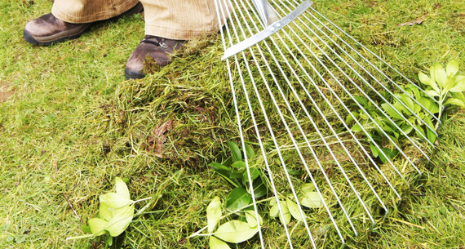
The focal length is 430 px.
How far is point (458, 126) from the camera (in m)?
0.914
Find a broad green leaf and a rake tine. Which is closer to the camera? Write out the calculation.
Broad green leaf: pixel (236, 232), depth ≈ 78.8 cm
Rake tine: pixel (373, 77), depth ≈ 88.0 cm
Compare the depths: 78.8 < 88.0
Answer: broad green leaf
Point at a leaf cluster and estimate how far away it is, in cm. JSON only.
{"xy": [242, 175], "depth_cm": 85.0}
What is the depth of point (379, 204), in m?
0.819
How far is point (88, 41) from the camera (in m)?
1.280
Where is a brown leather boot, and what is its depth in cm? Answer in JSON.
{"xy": [152, 51], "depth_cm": 109.5}
